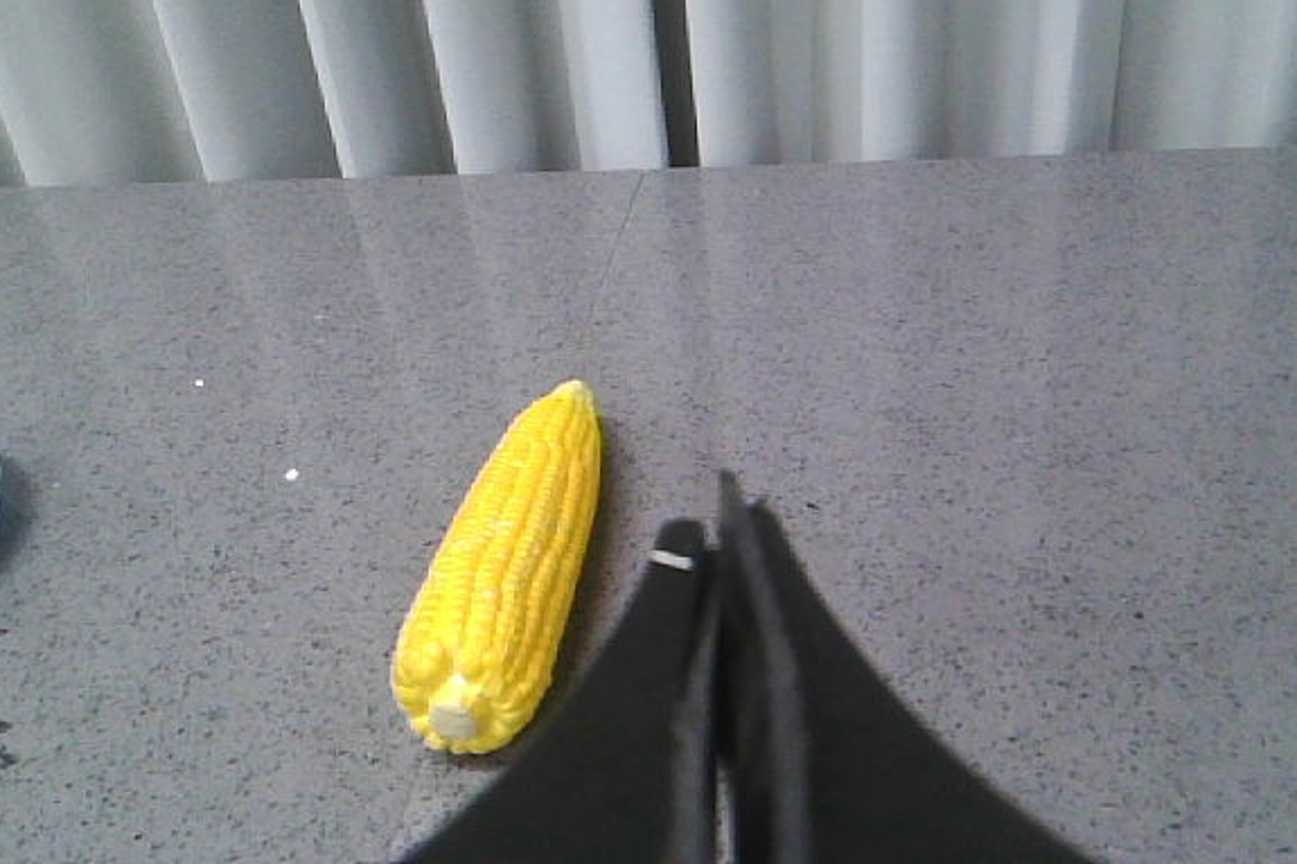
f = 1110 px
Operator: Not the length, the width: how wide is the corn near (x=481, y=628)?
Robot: About 4.7 centimeters, judging by the image.
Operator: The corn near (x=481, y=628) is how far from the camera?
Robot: It's 34.2 centimeters away.
